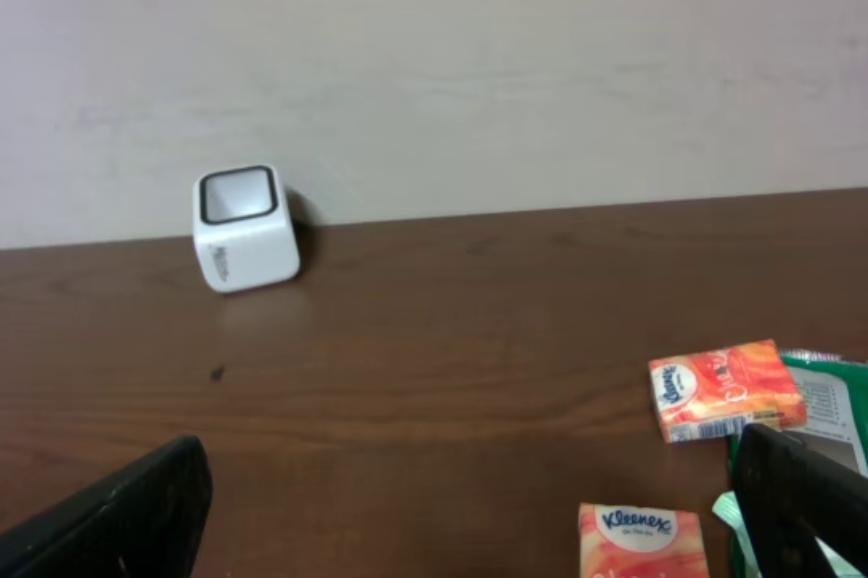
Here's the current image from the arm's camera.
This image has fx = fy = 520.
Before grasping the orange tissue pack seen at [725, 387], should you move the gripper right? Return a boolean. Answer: true
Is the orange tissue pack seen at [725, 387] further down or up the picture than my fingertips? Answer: up
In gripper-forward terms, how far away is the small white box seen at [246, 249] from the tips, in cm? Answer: roughly 38.3 centimeters
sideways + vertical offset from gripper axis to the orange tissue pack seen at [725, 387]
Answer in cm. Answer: right by 14.7 centimeters, down by 10.1 centimeters
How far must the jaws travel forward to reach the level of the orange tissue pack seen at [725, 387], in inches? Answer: roughly 6.7 inches
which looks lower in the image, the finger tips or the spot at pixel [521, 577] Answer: the spot at pixel [521, 577]
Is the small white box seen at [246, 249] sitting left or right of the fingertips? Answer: left
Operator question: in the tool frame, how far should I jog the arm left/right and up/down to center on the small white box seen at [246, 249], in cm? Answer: left by 20.3 centimeters, down by 9.9 centimeters
